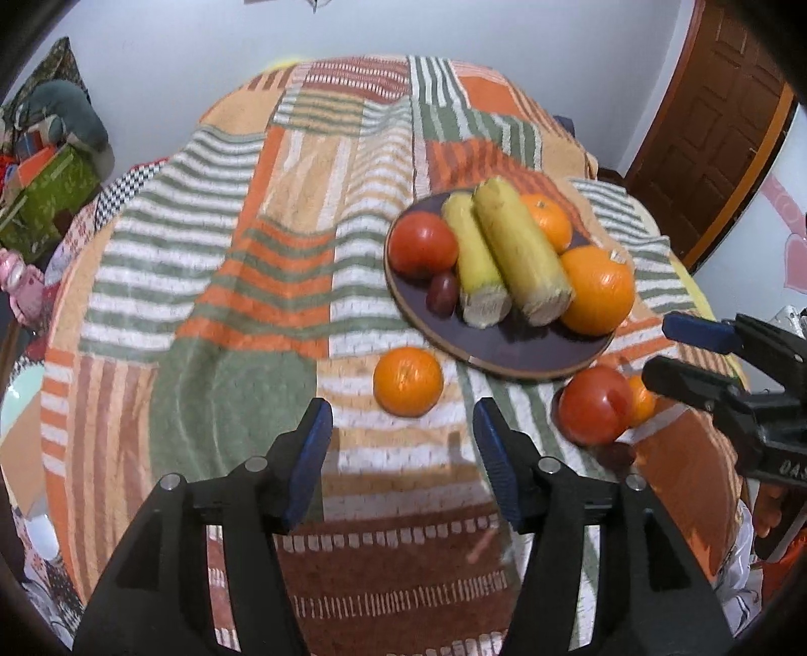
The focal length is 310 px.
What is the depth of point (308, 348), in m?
0.189
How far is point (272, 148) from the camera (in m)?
0.294
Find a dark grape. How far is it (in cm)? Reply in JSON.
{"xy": [443, 299], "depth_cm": 19.2}
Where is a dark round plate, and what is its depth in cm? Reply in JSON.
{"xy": [510, 348], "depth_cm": 19.2}
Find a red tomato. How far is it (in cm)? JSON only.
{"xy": [421, 243], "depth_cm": 18.7}
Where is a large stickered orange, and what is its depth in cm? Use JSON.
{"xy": [598, 290], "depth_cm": 16.8}
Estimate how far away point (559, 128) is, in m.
0.465
